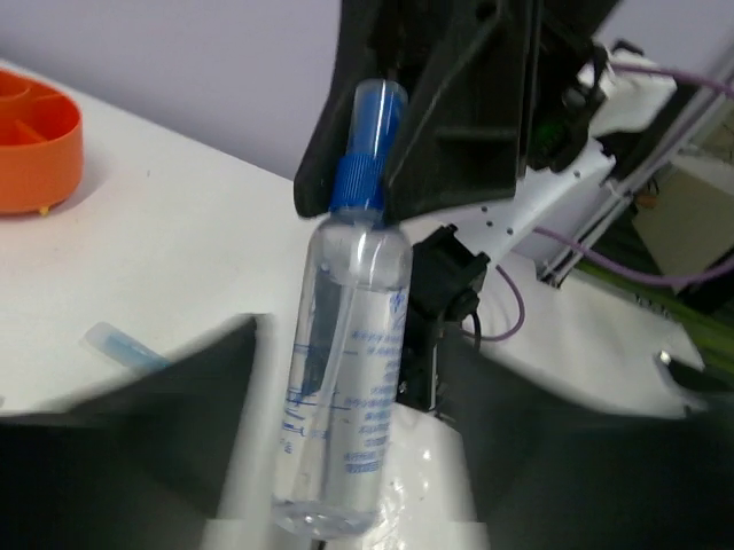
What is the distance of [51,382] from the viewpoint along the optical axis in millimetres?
365

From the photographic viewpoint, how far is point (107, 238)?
0.493 meters

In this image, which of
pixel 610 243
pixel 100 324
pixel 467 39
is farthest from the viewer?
pixel 610 243

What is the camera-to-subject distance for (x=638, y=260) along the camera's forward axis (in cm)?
306.9

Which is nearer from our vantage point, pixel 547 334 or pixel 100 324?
pixel 100 324

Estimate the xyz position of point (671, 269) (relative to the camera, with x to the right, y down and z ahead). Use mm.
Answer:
(2054, -63, 3009)

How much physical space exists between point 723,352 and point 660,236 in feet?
3.068

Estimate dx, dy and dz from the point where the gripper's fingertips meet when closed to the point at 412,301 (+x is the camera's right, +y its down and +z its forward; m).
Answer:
(0.053, 0.007, 0.321)

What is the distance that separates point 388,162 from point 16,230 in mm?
495

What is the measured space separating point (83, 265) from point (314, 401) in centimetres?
44.0

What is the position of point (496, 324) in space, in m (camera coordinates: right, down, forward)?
(0.184, 0.065, 0.641)

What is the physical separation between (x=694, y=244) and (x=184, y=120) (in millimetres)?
3251

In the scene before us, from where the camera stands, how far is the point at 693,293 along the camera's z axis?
2.908 meters

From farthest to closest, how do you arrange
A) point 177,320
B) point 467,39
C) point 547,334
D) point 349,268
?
point 547,334 → point 177,320 → point 467,39 → point 349,268

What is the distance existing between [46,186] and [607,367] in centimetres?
76.0

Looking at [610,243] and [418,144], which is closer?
[418,144]

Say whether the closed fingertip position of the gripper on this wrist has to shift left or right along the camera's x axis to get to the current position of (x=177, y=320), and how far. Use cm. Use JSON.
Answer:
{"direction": "left", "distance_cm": 18.5}

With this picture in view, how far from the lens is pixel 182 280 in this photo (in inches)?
19.38

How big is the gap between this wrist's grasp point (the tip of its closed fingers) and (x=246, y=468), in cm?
28.3

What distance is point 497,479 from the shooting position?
7.3cm

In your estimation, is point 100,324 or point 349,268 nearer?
point 349,268

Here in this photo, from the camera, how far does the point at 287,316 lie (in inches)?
20.09

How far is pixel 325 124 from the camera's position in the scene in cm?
13.8

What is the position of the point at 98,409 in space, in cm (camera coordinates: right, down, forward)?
(-4.3, 2.1, 7.2)

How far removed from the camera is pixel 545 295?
2.494ft

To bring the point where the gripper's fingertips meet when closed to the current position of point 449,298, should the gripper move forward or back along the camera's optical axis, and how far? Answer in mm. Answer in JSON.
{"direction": "forward", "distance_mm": 288}

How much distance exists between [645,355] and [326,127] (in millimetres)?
789
